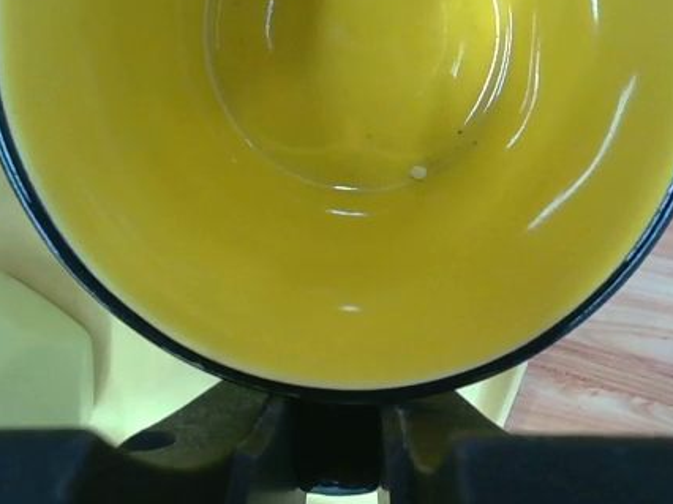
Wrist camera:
Input: Camera-to-spot at (x=413, y=263) range?
Output: Looks like 108 millimeters.
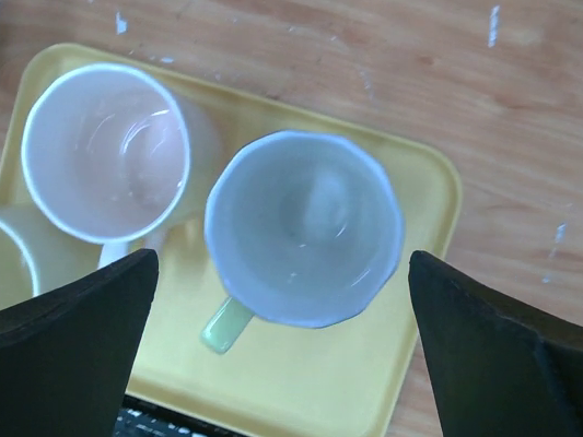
Input: Camera-to-spot at (x=423, y=11) range?
Output: Looks like 273 millimeters.
